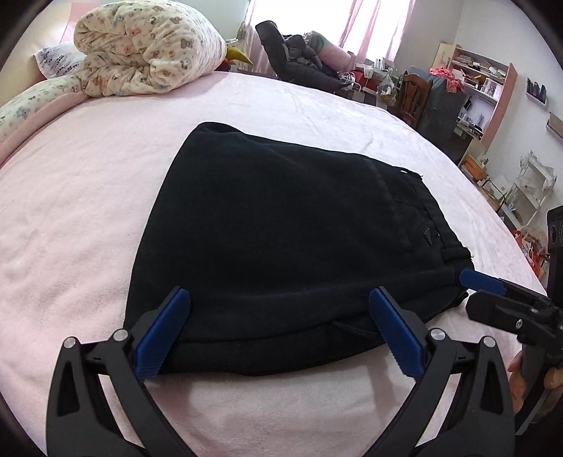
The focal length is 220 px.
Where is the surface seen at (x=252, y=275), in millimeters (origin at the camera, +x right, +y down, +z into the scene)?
(-16, 26, 120)

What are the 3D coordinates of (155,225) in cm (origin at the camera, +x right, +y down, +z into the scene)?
(-8.3, -0.3, 12.6)

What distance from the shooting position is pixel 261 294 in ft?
0.379

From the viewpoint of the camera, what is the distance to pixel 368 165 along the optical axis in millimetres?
225

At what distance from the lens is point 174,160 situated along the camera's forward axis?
0.171 meters

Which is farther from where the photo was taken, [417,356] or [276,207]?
[276,207]

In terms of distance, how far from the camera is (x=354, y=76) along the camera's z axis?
66.18 inches

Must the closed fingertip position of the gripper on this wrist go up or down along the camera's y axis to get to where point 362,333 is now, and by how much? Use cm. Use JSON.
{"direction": "down", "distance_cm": 2.4}

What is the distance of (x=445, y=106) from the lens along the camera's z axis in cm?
122.4

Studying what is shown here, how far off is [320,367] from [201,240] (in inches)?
4.18

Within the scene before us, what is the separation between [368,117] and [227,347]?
96.0 centimetres

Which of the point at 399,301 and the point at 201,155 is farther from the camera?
the point at 201,155

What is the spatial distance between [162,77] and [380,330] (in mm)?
653

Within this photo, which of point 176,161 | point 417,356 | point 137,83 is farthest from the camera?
point 137,83

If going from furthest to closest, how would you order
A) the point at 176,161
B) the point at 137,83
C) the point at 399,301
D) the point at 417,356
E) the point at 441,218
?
the point at 137,83, the point at 441,218, the point at 176,161, the point at 399,301, the point at 417,356

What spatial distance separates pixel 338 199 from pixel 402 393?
0.163 meters

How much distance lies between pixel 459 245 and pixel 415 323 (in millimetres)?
186

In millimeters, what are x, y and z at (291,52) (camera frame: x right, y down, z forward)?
(75, -1265, 1149)

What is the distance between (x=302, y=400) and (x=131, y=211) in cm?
19.9

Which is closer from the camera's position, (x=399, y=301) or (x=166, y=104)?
(x=399, y=301)

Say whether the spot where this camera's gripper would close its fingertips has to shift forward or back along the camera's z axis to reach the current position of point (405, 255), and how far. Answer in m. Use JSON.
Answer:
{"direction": "forward", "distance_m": 0.029}

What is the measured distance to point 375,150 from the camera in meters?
0.468

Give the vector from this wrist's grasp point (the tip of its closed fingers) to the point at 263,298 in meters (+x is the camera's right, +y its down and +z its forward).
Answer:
(-0.009, 0.002, -0.018)

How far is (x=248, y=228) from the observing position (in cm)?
13.8

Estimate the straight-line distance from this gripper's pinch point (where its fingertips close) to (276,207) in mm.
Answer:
56

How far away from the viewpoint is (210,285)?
11.2 cm

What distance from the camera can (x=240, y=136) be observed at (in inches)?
7.96
